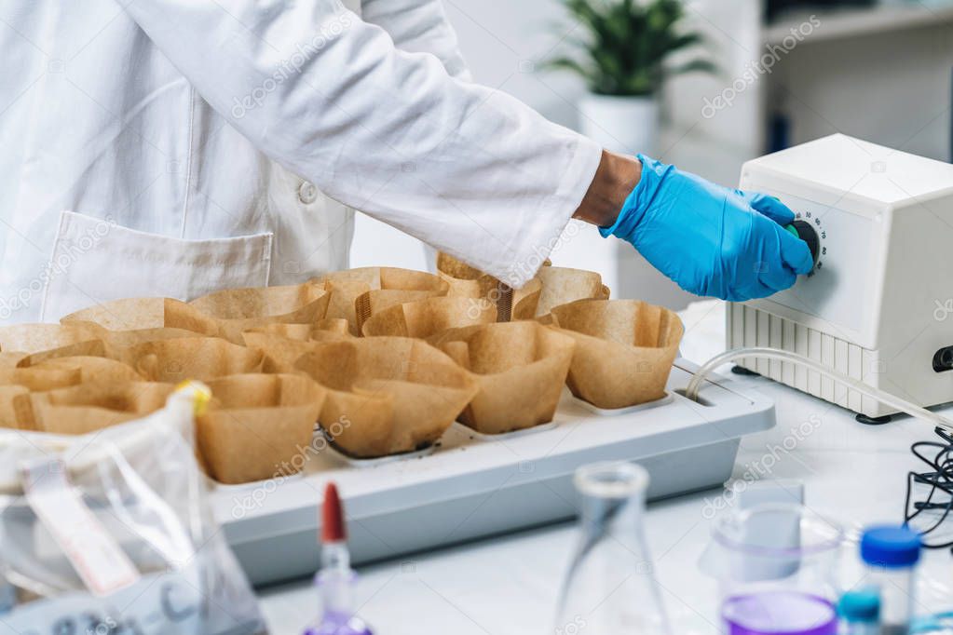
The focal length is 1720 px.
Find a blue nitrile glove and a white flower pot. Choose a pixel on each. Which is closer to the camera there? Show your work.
Blue nitrile glove: at (710, 235), depth ≈ 125.5 cm
White flower pot: at (620, 123), depth ≈ 270.0 cm
Compare the depths: 125.5 < 270.0
Closer: blue nitrile glove
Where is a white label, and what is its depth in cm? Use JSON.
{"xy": [76, 530], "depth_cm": 89.8}
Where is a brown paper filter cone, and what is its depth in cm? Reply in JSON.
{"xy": [388, 392], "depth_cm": 104.8}
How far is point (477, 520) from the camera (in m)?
1.07
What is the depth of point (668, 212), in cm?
125.8
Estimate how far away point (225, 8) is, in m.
1.17
